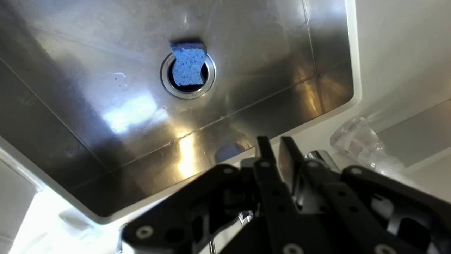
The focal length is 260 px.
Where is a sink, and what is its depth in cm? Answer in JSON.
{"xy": [246, 49], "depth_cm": 56.5}
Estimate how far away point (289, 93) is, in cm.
64.0
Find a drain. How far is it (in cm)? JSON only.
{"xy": [211, 72], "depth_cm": 57.5}
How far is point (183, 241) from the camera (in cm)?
8.5
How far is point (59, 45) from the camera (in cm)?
47.1
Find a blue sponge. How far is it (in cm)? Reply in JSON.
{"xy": [188, 67], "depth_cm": 55.0}
